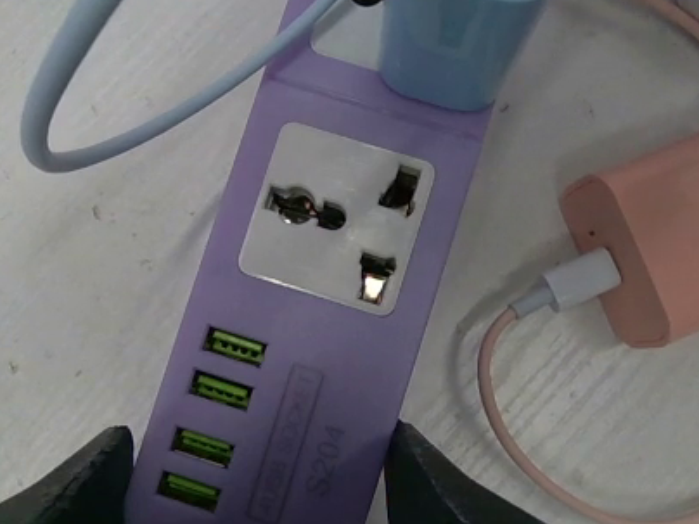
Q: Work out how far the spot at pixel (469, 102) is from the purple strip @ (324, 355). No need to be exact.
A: 6 centimeters.
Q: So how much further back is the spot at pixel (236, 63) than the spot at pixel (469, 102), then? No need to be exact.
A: 4 centimeters.
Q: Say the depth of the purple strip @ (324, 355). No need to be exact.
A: 14 centimeters.
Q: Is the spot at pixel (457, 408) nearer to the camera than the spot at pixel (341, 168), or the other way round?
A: The spot at pixel (341, 168).
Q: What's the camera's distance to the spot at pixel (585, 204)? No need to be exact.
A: 16 centimeters.
